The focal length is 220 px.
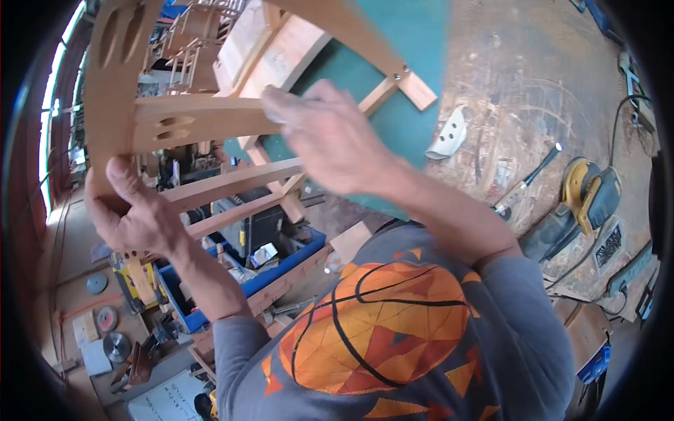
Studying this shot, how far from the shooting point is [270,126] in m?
0.202

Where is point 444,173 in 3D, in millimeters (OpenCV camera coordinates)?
(220, -67, 401)

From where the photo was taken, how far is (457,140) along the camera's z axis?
1.145 ft

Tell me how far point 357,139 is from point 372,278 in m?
0.207

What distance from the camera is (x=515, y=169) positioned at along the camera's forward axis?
0.317m

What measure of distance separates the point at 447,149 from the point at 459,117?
3.14 inches

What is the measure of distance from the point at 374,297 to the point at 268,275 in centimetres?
102.7

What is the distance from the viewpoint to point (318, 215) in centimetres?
168.1

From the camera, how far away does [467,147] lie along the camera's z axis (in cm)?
36.3

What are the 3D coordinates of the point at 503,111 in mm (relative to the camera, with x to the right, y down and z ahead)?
(331, -188, 302)

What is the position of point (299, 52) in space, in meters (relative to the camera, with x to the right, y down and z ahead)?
(-0.077, -0.316, 0.356)

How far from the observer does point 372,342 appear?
0.172 meters

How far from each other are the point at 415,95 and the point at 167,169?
2.168 meters

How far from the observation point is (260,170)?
34.9 centimetres

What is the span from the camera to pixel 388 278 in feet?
0.971

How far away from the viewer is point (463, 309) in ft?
0.508
